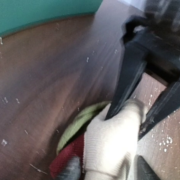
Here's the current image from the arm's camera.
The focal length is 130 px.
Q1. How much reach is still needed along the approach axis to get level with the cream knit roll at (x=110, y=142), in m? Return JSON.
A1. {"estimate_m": 0.008}

